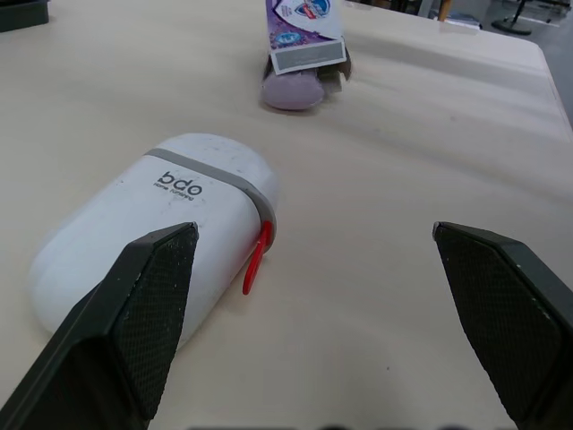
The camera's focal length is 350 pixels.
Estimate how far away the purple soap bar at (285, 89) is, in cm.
27.1
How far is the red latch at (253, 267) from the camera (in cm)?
14.3
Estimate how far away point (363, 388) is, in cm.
12.2
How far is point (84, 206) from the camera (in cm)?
13.4
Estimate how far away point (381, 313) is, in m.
0.149
